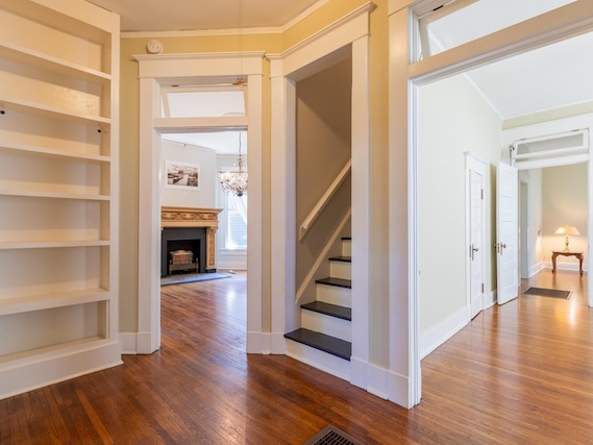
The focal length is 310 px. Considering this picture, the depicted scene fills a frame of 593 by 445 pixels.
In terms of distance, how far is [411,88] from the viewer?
200cm

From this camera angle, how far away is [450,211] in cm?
350

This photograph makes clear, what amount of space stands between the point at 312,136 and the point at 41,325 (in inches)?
110

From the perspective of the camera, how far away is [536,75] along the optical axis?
154 inches

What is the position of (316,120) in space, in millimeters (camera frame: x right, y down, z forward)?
(193, -1025, 3127)

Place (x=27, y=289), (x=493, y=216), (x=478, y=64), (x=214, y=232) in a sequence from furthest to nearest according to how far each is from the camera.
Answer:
(x=214, y=232)
(x=493, y=216)
(x=27, y=289)
(x=478, y=64)

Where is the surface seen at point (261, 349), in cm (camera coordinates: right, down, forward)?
(-32, 113, 276)

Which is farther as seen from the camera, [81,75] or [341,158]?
[341,158]

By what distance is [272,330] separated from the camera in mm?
2761

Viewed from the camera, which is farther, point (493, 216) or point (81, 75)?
point (493, 216)

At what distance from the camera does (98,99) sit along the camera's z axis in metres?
2.58

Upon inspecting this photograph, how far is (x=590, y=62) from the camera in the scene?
3.62 m

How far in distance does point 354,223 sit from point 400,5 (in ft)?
4.70

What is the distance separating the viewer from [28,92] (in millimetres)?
2262

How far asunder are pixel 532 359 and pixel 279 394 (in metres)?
2.26

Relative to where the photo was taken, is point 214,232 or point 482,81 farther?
point 214,232

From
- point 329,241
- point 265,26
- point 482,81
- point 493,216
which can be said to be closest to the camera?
point 265,26

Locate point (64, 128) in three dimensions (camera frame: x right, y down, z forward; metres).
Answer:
(-1.86, -0.75, 2.42)

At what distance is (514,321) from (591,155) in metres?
2.82

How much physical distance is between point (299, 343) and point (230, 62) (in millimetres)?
2550

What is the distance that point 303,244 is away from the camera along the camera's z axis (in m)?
2.97

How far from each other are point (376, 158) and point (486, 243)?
10.5 ft

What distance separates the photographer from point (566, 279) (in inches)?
264
